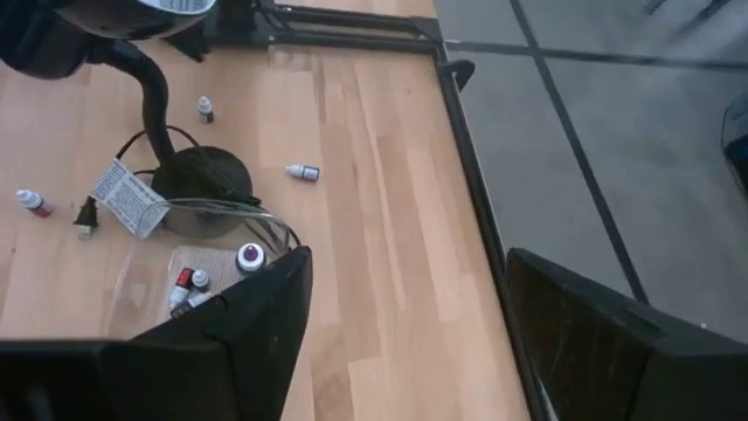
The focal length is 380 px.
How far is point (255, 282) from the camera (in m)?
0.083
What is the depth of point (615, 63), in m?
2.390
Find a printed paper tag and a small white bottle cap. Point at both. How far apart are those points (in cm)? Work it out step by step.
Printed paper tag: at (120, 192), depth ~ 45.9 cm
Small white bottle cap: at (250, 256), depth ~ 40.8 cm
Gap in the image plane ~ 19.0 cm
Depth gap = 45.9 - 40.8 = 5.1 cm
Straight-line distance = sqrt(gap in the image plane**2 + depth gap**2) = sqrt(19.0**2 + 5.1**2) = 19.7 cm
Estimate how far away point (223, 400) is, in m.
0.062
